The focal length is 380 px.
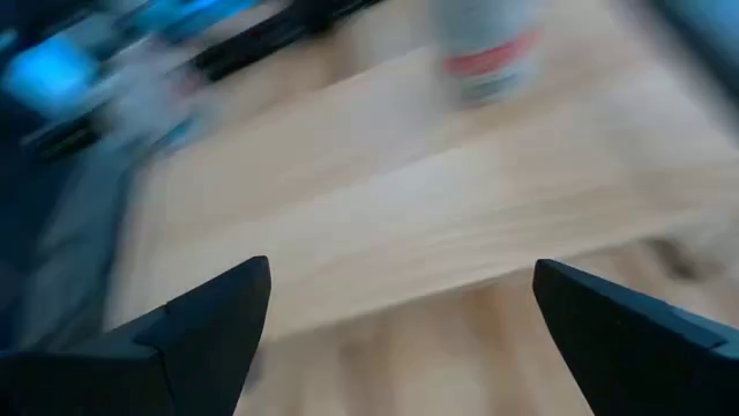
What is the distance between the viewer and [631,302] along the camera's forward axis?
0.077 metres

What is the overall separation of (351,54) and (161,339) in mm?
562

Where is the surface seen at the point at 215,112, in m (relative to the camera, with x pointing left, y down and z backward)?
(0.269, -0.159, -0.621)

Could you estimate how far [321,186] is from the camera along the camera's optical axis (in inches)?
10.83

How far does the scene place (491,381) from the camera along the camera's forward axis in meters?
0.311

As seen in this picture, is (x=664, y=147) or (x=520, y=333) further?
(x=520, y=333)

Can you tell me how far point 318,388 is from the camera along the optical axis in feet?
1.170

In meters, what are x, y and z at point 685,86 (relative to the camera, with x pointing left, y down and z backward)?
(-0.175, -0.070, -0.211)

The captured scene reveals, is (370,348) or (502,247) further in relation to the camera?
(370,348)

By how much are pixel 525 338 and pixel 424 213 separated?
16.5 cm

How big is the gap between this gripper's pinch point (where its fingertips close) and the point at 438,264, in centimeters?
11.3

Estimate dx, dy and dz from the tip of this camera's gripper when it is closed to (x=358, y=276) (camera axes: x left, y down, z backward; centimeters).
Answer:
(2.2, 2.4, -12.4)

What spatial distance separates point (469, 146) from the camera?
244 millimetres

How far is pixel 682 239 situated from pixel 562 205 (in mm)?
183

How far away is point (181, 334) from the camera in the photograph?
0.209ft

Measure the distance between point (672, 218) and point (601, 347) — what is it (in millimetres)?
145

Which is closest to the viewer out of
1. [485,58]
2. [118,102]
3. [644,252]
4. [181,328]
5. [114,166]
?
[181,328]

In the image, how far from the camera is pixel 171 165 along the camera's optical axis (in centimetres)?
34.8

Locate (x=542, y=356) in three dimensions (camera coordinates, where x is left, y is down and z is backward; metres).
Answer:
(-0.135, 0.121, -0.306)

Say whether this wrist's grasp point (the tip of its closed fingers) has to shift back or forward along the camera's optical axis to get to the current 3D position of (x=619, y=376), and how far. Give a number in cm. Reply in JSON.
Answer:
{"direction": "back", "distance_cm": 3.4}

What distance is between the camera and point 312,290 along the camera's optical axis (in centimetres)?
24.1

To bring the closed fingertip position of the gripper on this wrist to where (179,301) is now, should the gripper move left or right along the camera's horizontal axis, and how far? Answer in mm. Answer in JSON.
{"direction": "left", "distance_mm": 51}

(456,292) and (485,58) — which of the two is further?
(485,58)

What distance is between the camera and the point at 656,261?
0.307 meters

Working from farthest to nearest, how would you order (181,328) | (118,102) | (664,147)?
(118,102), (664,147), (181,328)

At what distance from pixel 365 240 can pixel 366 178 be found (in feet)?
0.154

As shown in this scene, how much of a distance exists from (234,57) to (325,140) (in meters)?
0.454
